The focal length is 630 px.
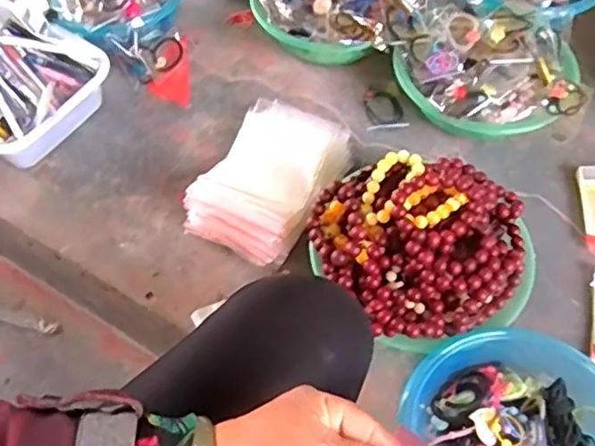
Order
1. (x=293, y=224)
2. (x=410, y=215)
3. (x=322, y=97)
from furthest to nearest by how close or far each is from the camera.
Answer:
1. (x=322, y=97)
2. (x=293, y=224)
3. (x=410, y=215)

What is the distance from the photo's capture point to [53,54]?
0.841 metres

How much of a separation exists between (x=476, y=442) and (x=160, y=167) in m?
0.523

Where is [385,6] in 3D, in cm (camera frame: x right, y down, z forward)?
(12.3, -30.4, 89.0)

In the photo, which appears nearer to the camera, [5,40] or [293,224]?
[293,224]

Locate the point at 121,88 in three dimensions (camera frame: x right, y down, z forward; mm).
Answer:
(-260, -198, 916)

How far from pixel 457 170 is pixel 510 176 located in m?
0.179

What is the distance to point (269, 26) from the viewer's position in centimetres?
89.2

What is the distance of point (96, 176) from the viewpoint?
0.839m

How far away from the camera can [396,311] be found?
0.637m

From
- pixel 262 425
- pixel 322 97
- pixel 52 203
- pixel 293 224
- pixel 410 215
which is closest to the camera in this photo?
pixel 262 425

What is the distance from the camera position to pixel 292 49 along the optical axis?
91.9cm

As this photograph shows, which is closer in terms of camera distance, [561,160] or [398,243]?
[398,243]

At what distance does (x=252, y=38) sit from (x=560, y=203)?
50.9 centimetres

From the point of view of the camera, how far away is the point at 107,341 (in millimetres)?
922

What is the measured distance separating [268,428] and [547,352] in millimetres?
415

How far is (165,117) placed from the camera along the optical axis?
900 millimetres

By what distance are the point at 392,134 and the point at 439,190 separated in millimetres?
240

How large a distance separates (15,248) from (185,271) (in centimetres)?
25.6

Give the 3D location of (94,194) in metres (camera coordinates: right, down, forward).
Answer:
(-0.270, -0.038, 0.824)

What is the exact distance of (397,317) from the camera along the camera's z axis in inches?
24.60

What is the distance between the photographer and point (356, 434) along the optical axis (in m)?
0.362
